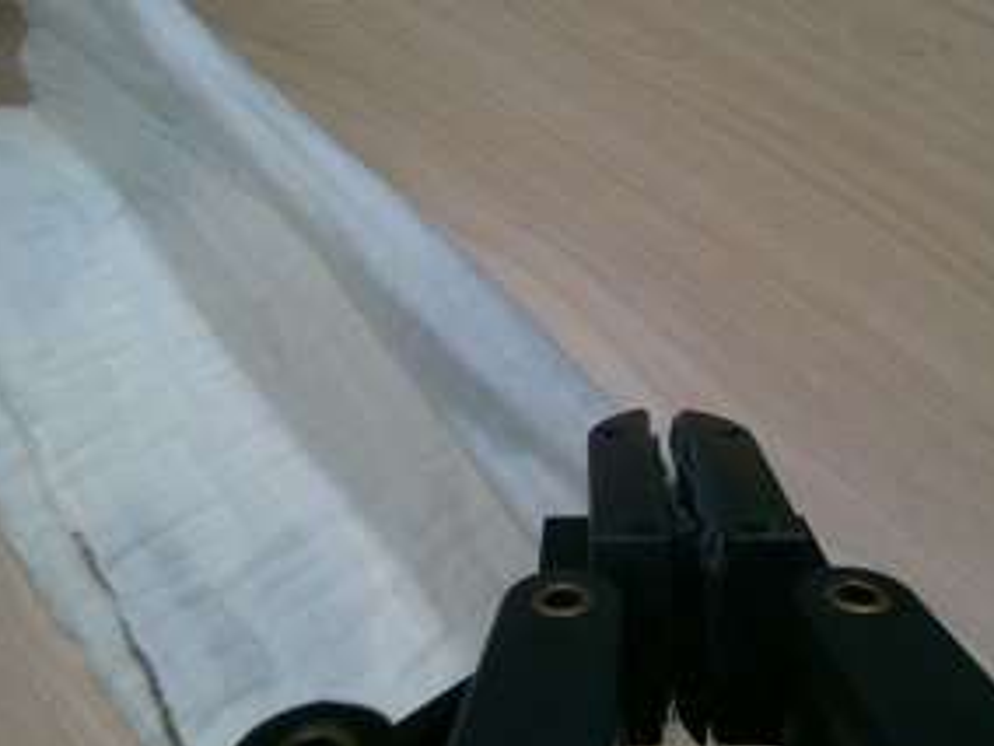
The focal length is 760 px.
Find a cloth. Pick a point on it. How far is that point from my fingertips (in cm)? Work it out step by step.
Where the fingertips would meet: at (661, 464), depth ≈ 11.2 cm
Cloth: at (278, 415), depth ≈ 18.8 cm
Ahead = object depth − fingertip depth = 18.8 − 11.2 = 7.6 cm
Right of the fingertips ≈ -8.9 cm
Down from the fingertips ≈ -0.8 cm
Straight-line distance = √(ahead² + right² + down²) = √(7.6² + (-8.9)² + (-0.8)²) = 11.7 cm
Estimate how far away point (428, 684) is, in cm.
14.6
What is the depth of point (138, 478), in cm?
17.8
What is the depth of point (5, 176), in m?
0.24
